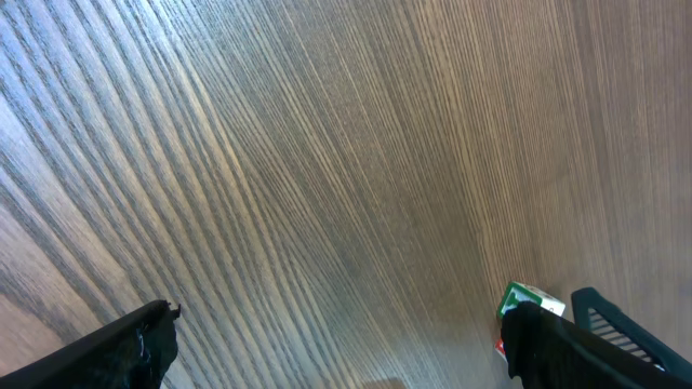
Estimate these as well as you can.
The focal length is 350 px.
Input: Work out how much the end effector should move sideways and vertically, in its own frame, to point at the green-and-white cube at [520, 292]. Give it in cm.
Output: Go 13.3 cm right and 11.2 cm down.
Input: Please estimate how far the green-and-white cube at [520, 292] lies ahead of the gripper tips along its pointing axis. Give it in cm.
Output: Something like 13.7 cm.
